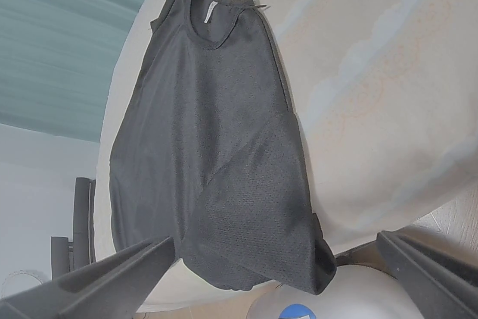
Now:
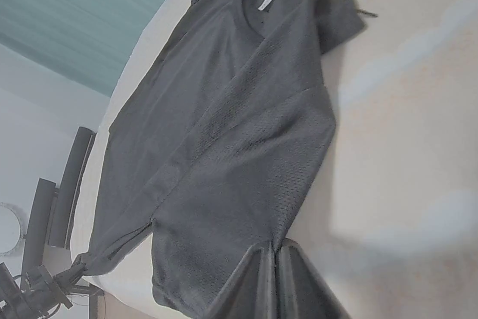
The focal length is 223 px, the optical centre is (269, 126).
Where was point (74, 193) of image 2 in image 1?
[88, 238]
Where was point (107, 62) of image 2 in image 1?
[87, 109]
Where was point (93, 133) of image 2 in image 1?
[92, 180]
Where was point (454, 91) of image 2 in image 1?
[315, 31]
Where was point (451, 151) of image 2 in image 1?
[317, 64]
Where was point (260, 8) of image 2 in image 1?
[205, 21]
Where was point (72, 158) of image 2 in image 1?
[77, 210]
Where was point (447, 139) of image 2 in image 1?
[314, 58]
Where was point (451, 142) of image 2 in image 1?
[317, 59]
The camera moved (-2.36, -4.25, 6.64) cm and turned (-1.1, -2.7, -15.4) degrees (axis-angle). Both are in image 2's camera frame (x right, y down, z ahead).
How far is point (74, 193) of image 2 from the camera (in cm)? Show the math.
Match in image 1: (88, 238)
Lens distortion: too large to triangulate
Depth ≈ 163.0 cm
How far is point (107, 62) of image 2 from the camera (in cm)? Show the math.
Match in image 1: (87, 109)
Lens distortion: too large to triangulate
Depth ≈ 186.3 cm
